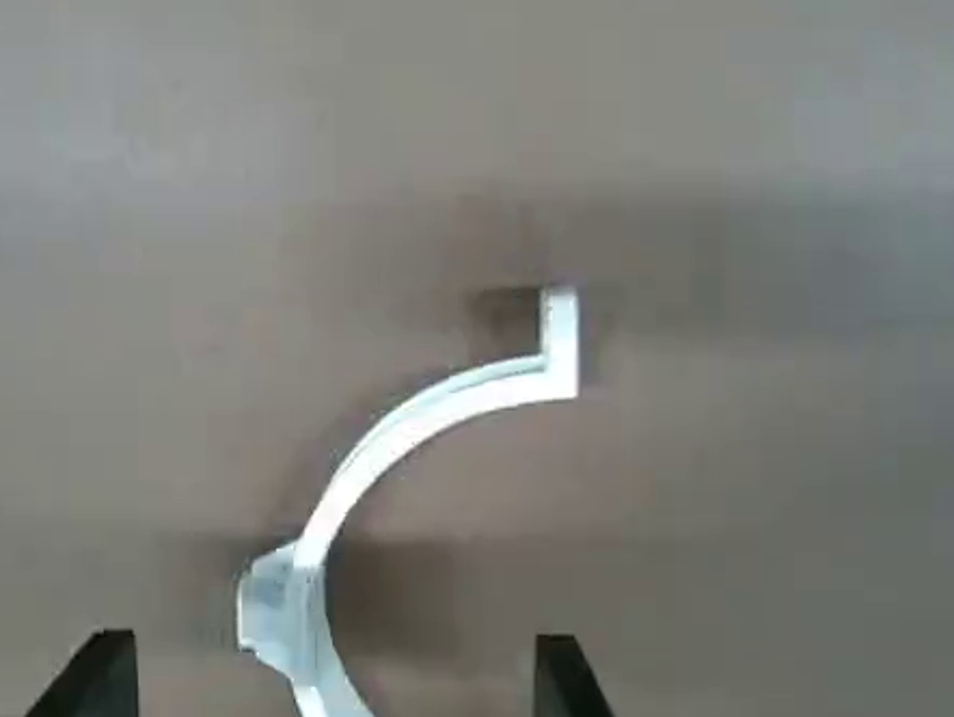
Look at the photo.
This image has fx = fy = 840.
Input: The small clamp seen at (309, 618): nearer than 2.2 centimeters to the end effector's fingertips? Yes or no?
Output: No
